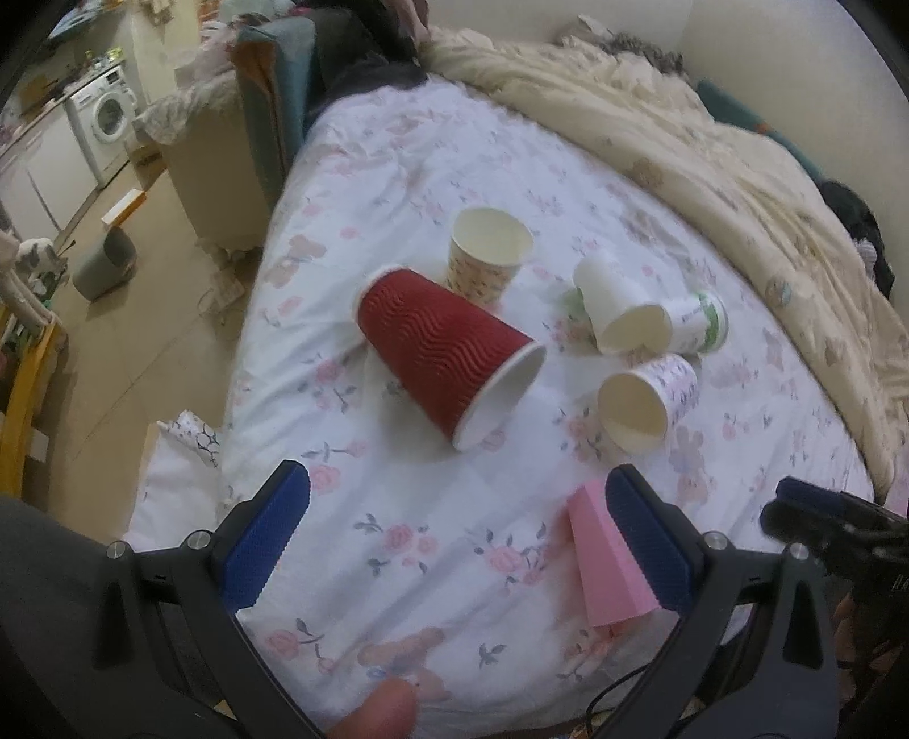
Before I pick it up, is the red ribbed cup at x=462, y=362 wider than 0.1 m? Write 1 for yes and 0 for no.
0
What's the distance from my viewpoint to the beige duvet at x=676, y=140 in m?
0.494 m
longest dimension the red ribbed cup at x=462, y=362
[m]
0.137 m
Figure out whether the white cup at x=642, y=401 or the red ribbed cup at x=462, y=362 is nearer the camera.
the red ribbed cup
